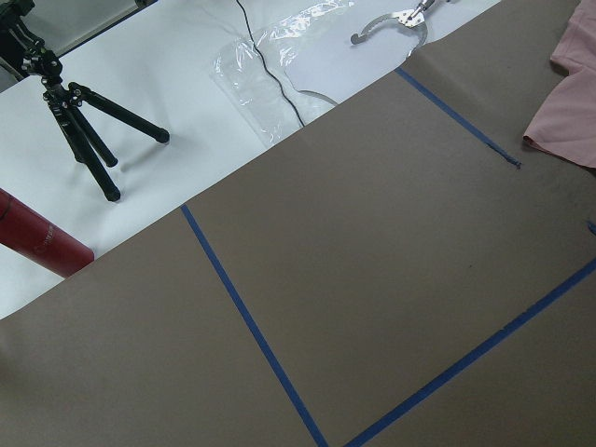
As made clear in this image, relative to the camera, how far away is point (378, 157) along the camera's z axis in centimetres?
62.2

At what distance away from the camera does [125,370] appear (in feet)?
1.80

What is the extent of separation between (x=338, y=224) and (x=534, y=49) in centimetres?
41.2

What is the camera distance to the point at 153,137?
846 mm

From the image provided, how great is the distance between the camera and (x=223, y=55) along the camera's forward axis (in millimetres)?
951

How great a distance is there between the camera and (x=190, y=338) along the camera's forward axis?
1.805ft

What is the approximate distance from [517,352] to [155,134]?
0.71 metres

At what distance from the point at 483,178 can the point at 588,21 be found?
0.33m

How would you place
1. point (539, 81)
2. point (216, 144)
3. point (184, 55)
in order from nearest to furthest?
point (539, 81) → point (216, 144) → point (184, 55)

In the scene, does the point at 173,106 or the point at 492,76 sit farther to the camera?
the point at 173,106

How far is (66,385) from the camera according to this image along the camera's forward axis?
554 mm

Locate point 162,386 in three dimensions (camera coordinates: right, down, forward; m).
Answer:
(-0.165, 0.199, 0.529)

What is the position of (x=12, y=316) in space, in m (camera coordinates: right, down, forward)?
(-0.410, 0.133, 0.621)

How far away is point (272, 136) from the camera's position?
814 millimetres

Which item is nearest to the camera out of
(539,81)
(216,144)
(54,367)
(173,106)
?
(54,367)

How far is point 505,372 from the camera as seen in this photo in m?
0.46

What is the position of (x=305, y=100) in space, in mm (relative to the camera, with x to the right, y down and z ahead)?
(14, -239, 839)

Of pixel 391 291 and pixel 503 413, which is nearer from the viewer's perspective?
pixel 503 413

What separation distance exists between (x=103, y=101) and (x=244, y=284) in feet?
1.48

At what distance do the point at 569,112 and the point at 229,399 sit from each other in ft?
1.91

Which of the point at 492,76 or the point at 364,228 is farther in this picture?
the point at 492,76

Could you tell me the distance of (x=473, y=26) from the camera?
0.70 m

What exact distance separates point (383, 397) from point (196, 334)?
0.791 ft
